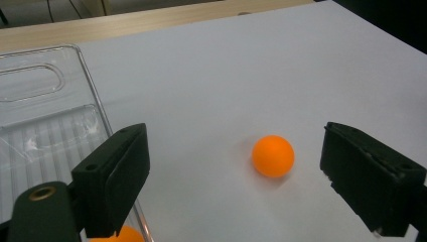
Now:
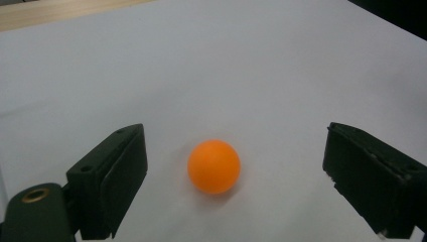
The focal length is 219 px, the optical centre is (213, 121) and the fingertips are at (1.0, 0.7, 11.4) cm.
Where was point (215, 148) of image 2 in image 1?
[274, 142]
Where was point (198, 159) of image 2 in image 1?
[260, 150]
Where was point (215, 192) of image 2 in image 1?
[273, 176]
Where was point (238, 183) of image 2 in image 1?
[292, 170]
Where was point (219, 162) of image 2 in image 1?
[277, 153]
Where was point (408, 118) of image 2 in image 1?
out of view
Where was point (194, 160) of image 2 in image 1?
[257, 151]
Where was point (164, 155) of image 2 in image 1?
[230, 145]
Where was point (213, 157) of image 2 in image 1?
[273, 149]
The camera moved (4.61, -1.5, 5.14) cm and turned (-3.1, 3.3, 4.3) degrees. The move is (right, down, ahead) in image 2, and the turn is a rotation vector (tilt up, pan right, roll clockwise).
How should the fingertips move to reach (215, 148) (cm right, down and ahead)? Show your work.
In image 1: (274, 142)
Lens distortion: small
With the camera's turn undone = (274, 142) rotated by (3.1, -3.3, -4.3) degrees = (261, 126)
Disparity in x = 261 − 215 = 46 px
Pixels from centre = 261 − 213 = 48 px
Depth = (focal length × move right − pixels from centre × move ahead) / disparity = (219 × 4.61 − 48 × 5.14) / 46 = (1009.59 − 246.72) / 46 = 762.87 / 46 = 16.6 cm
Right of the camera = (x − centre x) × depth / focal length = (215 − 213) × 16.6 / 219 = 0.2 cm
Down from the camera = (y − centre y) × depth / focal length = (148 − 121) × 16.6 / 219 = 2.0 cm
From the fingertips = (right, down, depth) − fingertips = (0.2, 2.0, 16.6) − (1.0, 0.7, 11.4) = (-0.8, 1.3, 5.2) cm
Between the fingers? no
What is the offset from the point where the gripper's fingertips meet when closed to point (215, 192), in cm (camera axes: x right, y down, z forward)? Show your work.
In image 1: (273, 176)
Lens distortion: small
With the camera's turn undone = (273, 176) rotated by (3.1, -3.3, -4.3) degrees = (262, 159)
Disparity in x = 262 − 215 = 47 px
Pixels from centre = 262 − 213 = 49 px
Depth = (focal length × move right − pixels from centre × move ahead) / disparity = (219 × 4.61 − 49 × 5.14) / 47 = (1009.59 − 251.86) / 47 = 757.73 / 47 = 16.1 cm
Right of the camera = (x − centre x) × depth / focal length = (215 − 213) × 16.1 / 219 = 0.1 cm
Down from the camera = (y − centre y) × depth / focal length = (192 − 121) × 16.1 / 219 = 5.2 cm
From the fingertips = (right, down, depth) − fingertips = (0.1, 5.2, 16.1) − (1.0, 0.7, 11.4) = (-0.9, 4.5, 4.7) cm
Between the fingers? no
